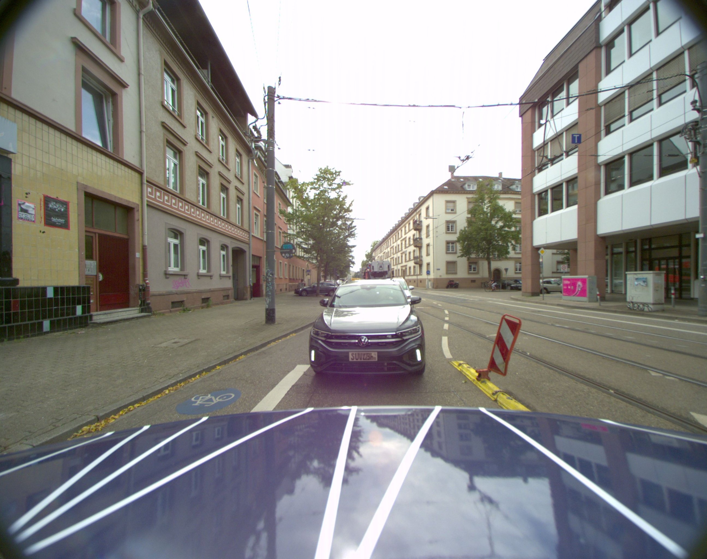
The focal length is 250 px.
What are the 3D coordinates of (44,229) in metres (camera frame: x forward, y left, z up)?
(5.90, 7.39, 1.24)

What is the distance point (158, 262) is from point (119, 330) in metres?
3.25

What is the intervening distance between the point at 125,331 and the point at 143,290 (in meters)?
1.83

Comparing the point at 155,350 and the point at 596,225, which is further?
the point at 596,225

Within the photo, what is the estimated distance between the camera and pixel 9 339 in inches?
202

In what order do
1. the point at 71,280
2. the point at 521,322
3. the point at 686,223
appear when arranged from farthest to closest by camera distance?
the point at 686,223 > the point at 521,322 > the point at 71,280

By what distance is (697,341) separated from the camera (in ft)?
20.8

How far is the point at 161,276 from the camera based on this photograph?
380 inches

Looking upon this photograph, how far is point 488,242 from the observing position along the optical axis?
31893mm

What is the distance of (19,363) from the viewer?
14.6 feet

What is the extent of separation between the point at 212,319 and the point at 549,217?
22.0m

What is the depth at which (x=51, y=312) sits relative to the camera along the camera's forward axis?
5.89m

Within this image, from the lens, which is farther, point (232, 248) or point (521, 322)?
point (232, 248)

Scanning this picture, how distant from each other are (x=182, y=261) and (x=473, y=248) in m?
32.3

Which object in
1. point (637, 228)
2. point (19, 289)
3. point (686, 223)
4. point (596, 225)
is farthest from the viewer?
point (596, 225)

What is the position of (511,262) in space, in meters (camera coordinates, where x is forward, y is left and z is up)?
(39.13, -24.61, 3.04)

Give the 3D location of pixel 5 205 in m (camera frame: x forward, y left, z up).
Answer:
(5.18, 7.30, 1.60)

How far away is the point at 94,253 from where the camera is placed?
27.8 feet

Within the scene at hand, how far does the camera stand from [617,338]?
22.0ft

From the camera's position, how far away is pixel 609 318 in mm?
10057

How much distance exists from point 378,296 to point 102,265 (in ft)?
27.8

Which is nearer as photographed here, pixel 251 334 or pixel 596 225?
pixel 251 334

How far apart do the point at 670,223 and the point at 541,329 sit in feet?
31.8
